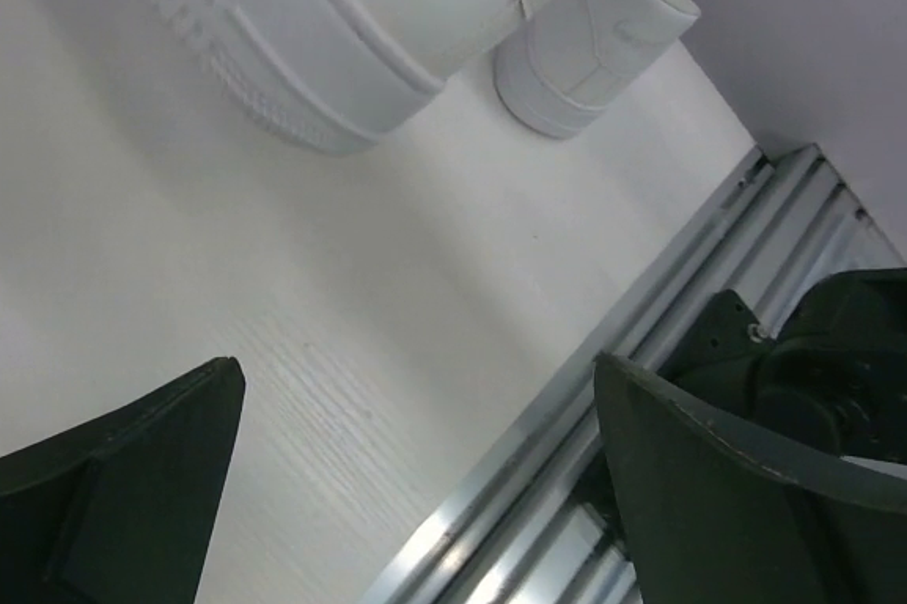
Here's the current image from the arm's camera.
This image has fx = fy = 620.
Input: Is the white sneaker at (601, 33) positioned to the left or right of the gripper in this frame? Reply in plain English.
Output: Right for the white sneaker at (601, 33).
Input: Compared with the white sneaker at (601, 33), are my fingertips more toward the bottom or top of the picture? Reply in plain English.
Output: The fingertips are closer to the bottom edge than the white sneaker at (601, 33).
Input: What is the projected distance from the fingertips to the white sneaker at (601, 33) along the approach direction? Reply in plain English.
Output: 23.5 centimetres.
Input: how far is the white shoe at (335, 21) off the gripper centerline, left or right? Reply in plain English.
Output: Close to 1.8 centimetres to the left.
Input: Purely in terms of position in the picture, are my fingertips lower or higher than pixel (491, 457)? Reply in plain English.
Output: In the picture, the fingertips appear higher than pixel (491, 457).
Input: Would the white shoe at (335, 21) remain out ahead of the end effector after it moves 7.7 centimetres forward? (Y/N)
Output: N
